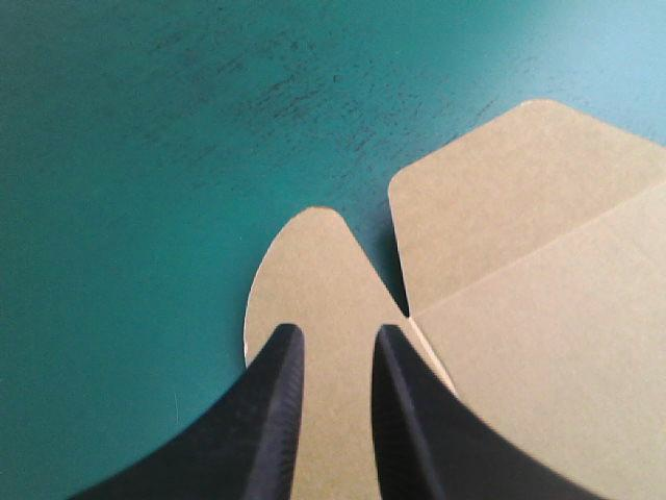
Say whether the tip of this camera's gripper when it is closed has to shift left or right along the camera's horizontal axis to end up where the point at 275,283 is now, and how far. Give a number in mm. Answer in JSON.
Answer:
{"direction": "left", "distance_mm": 36}

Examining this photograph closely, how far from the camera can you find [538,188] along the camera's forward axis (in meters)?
0.303

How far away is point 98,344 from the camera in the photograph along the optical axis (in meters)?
0.312

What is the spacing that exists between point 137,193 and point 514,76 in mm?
337

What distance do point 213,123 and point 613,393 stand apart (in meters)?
0.326

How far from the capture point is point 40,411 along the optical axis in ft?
0.950

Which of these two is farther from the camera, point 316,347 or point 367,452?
point 316,347

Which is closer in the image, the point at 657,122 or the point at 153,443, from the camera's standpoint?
the point at 153,443

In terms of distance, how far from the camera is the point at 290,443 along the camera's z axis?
0.329ft

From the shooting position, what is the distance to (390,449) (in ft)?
0.310

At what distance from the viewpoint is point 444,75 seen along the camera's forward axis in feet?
1.516

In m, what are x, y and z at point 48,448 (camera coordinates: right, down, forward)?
(-0.153, 0.120, 0.280)

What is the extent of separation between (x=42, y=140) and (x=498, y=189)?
334 mm

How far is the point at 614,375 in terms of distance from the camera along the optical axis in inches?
9.74

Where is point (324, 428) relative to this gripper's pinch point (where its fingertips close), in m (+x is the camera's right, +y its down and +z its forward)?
(-0.005, 0.071, 0.141)

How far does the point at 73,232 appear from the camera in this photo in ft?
1.155

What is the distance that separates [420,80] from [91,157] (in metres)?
0.279

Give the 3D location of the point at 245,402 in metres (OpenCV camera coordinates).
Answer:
(-0.014, 0.029, 0.084)

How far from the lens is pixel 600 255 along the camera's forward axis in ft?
0.894

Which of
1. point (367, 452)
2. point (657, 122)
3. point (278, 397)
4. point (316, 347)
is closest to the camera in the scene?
point (278, 397)

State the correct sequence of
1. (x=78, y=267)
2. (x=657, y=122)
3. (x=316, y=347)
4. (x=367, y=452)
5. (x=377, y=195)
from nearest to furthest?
1. (x=367, y=452)
2. (x=316, y=347)
3. (x=78, y=267)
4. (x=377, y=195)
5. (x=657, y=122)

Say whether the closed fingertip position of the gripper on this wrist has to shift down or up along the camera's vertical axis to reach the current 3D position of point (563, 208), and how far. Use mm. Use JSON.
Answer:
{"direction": "up", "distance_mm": 42}

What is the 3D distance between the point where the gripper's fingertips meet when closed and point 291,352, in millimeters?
23

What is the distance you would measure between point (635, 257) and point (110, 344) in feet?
0.977

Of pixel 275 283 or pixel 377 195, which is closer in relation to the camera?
pixel 275 283

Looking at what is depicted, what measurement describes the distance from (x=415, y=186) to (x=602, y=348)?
0.143 metres

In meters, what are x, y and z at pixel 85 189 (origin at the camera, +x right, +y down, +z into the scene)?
(-0.177, -0.027, 0.372)
